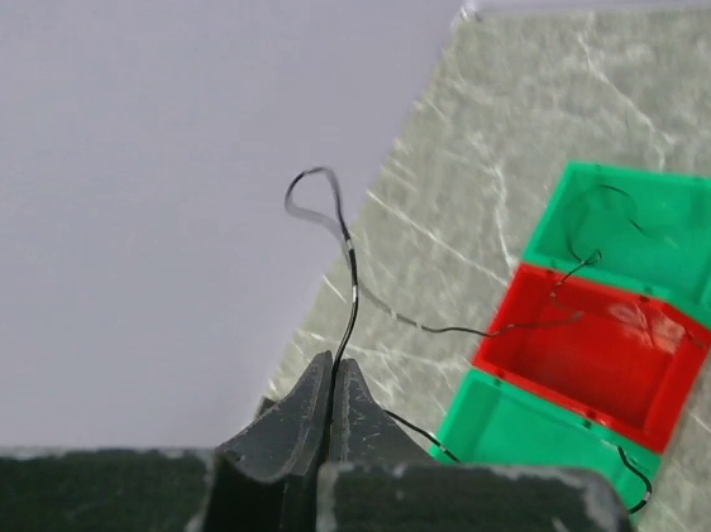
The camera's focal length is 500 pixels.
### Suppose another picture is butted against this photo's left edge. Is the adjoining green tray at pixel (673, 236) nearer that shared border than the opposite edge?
No.

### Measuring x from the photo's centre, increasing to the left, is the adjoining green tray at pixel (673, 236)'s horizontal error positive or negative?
Negative.

